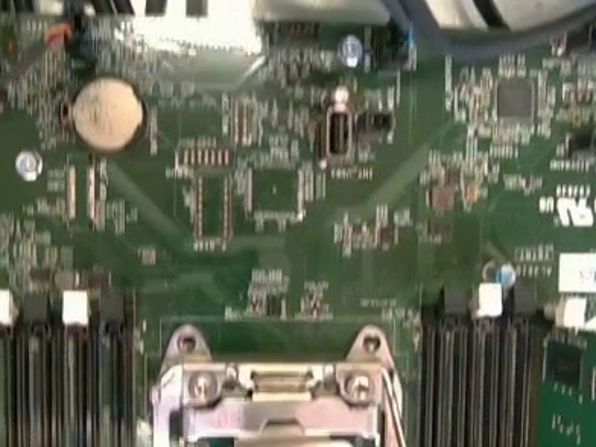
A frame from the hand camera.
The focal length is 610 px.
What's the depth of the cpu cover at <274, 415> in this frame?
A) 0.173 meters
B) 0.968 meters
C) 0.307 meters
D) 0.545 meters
A
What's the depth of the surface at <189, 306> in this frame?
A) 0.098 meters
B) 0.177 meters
B
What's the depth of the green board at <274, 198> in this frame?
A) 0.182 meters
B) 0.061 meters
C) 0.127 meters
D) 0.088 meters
A
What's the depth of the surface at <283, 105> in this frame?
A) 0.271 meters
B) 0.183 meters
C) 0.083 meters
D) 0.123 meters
B
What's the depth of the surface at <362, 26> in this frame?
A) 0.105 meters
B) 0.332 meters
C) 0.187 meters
C
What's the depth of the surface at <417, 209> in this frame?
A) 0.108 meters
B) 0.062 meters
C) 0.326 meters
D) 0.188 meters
D
